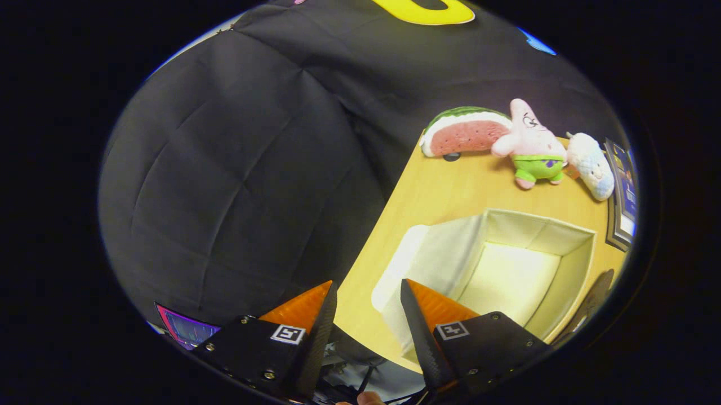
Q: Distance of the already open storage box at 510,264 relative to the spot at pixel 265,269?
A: approx. 0.757 m
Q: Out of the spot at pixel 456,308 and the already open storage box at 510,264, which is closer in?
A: the spot at pixel 456,308
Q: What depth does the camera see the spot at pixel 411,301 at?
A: approx. 0.111 m
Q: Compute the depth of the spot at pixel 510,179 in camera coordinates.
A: approx. 0.354 m
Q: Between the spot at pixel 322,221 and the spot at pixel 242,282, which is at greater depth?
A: the spot at pixel 322,221
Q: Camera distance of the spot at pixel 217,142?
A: approx. 0.424 m
